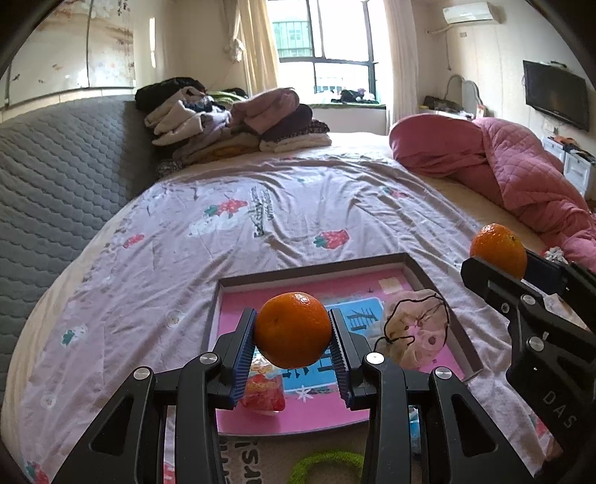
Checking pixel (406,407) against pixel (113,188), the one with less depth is pixel (406,407).
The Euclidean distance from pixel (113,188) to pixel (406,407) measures 1093 mm.
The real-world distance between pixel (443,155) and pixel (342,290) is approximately 679 mm.
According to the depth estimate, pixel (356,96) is 2410 mm from the camera.
